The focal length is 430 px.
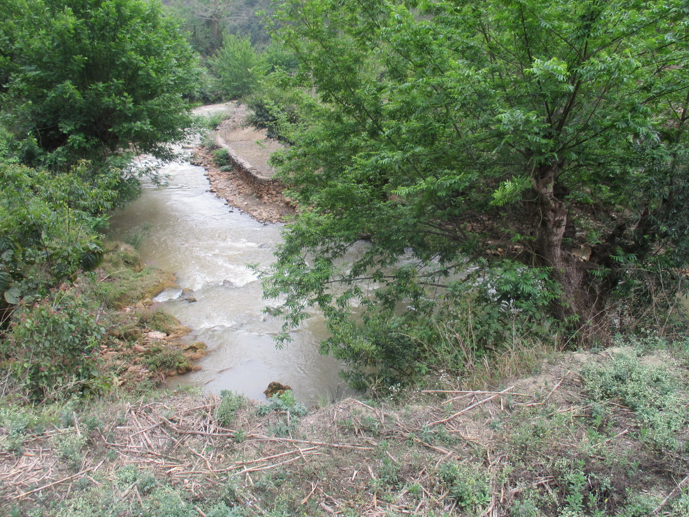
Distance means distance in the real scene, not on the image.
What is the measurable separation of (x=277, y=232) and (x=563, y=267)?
29.5 ft

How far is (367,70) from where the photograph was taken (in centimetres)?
708

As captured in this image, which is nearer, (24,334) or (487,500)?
(487,500)

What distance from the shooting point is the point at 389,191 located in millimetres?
6207

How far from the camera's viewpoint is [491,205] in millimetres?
5371

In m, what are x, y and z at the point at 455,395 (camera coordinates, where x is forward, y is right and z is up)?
(3.82, 0.98, -1.21)

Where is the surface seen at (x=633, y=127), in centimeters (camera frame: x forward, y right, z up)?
(437, 294, 133)

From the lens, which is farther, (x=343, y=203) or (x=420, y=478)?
(x=343, y=203)

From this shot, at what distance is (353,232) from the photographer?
648 centimetres

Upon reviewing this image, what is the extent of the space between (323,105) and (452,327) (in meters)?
4.26

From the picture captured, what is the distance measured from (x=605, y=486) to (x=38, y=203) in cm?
619

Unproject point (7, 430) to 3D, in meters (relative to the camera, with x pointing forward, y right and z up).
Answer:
(3.24, -2.48, -1.27)

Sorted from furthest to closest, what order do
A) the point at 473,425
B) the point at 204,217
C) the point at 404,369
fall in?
the point at 204,217 → the point at 404,369 → the point at 473,425

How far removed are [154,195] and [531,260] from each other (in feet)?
48.1

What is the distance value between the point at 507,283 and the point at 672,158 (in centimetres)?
246

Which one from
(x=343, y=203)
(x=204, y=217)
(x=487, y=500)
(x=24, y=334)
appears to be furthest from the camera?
(x=204, y=217)

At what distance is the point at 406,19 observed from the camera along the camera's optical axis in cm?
510

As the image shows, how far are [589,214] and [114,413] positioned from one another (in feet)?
26.0

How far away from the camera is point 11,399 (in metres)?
3.88

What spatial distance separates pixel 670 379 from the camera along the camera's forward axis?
3396 millimetres

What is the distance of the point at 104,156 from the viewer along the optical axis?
12.1 metres

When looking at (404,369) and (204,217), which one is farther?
(204,217)

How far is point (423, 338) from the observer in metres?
5.09
